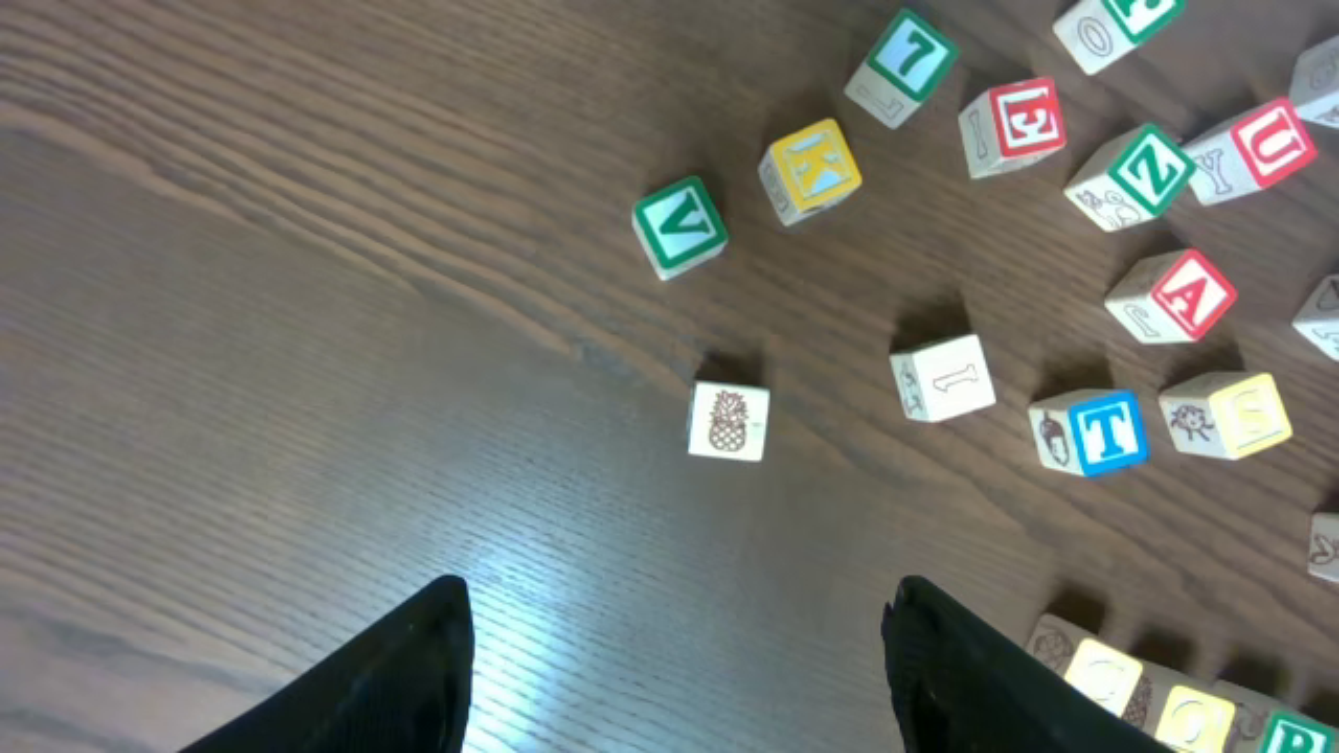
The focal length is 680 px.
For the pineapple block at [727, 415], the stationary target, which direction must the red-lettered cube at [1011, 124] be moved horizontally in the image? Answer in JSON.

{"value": "left"}

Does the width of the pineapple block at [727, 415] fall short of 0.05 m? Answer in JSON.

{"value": true}

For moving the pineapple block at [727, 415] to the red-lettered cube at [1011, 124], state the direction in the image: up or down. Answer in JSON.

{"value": "up"}

